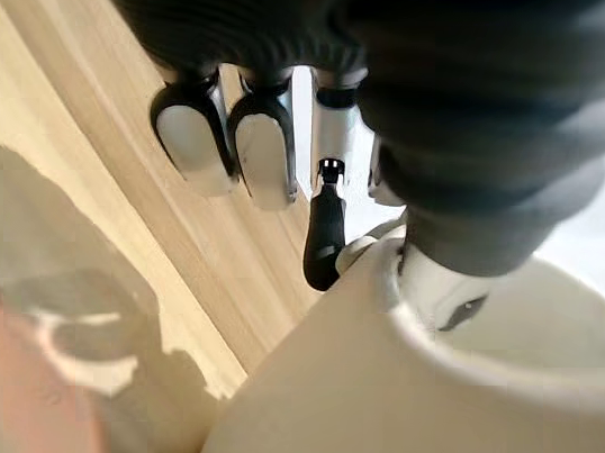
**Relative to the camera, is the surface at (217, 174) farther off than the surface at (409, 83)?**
yes

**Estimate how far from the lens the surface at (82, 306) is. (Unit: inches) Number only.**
4.2

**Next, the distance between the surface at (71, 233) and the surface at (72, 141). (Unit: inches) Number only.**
1.2

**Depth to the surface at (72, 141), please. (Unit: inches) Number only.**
4.4

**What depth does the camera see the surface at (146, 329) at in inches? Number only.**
4.8

